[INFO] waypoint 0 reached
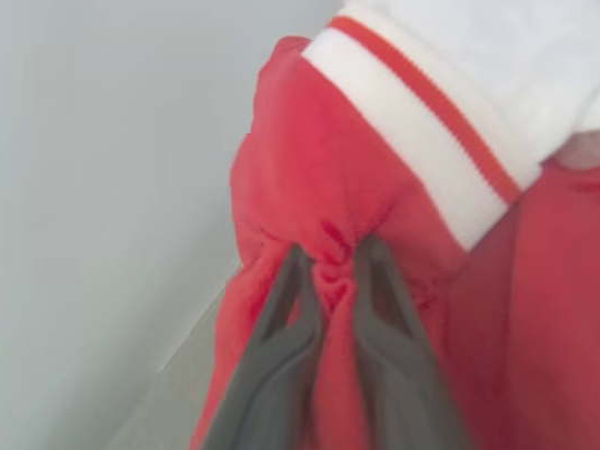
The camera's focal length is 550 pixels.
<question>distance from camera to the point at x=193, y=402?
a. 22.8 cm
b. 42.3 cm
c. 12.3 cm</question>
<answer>b. 42.3 cm</answer>
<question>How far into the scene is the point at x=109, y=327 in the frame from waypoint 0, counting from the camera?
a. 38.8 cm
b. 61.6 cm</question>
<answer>b. 61.6 cm</answer>
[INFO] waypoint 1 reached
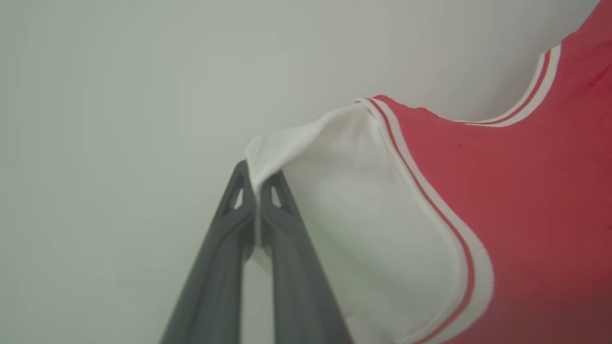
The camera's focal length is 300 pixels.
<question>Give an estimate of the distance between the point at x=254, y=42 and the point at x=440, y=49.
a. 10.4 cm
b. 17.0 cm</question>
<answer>b. 17.0 cm</answer>
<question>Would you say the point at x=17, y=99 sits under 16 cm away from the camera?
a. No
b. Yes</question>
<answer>a. No</answer>
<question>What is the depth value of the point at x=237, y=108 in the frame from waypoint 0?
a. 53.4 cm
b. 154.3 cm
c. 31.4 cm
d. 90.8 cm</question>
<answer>a. 53.4 cm</answer>
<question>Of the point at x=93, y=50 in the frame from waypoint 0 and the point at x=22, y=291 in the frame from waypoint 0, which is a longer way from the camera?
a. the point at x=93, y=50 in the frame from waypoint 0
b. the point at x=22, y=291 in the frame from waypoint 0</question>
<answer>b. the point at x=22, y=291 in the frame from waypoint 0</answer>
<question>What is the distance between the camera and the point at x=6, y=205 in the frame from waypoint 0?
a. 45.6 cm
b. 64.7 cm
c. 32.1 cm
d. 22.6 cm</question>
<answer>a. 45.6 cm</answer>
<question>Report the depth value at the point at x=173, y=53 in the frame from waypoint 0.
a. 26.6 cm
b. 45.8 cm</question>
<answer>b. 45.8 cm</answer>
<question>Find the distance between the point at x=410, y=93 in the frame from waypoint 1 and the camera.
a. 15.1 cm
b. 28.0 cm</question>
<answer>b. 28.0 cm</answer>
